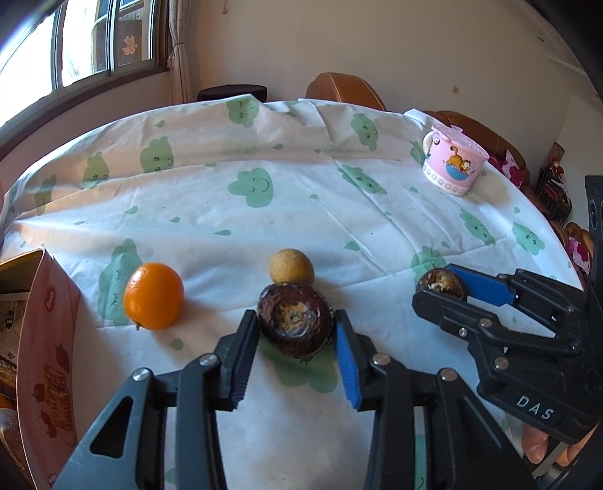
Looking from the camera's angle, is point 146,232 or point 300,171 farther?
point 300,171

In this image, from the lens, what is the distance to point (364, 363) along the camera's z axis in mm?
76

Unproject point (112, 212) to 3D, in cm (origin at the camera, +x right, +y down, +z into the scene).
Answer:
(-18.0, -4.5, 17.2)

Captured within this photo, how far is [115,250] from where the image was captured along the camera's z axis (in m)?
0.14

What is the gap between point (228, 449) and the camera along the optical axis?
0.261ft

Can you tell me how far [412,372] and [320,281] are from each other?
0.292ft

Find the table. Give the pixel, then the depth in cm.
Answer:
(283, 189), 21.6 cm

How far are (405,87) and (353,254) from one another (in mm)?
2587

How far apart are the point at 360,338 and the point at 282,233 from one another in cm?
10.7

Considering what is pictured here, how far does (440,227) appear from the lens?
21.4 centimetres

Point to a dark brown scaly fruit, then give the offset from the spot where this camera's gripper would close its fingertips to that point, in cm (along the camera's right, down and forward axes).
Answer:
[296,319], offset (0.1, -0.6, -2.4)

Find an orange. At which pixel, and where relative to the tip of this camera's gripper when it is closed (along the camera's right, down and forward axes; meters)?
(153, 296), offset (-0.073, -0.015, -0.027)

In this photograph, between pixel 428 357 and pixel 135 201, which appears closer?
pixel 428 357

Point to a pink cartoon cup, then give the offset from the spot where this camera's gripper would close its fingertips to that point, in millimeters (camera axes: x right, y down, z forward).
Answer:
(452,164), offset (223, -167, 119)

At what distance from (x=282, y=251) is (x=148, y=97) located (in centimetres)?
202.1

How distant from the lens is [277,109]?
0.26 metres

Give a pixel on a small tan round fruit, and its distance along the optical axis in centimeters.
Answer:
(291,266), 13.2 centimeters

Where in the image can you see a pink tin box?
(42, 339)

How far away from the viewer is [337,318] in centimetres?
10.9

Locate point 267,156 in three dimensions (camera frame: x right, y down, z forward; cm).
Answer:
(-3.3, -12.2, 25.5)

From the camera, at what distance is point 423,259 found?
6.76 inches

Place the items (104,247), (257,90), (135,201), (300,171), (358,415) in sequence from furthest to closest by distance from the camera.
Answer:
1. (257,90)
2. (300,171)
3. (135,201)
4. (104,247)
5. (358,415)

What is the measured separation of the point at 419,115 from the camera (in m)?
0.36
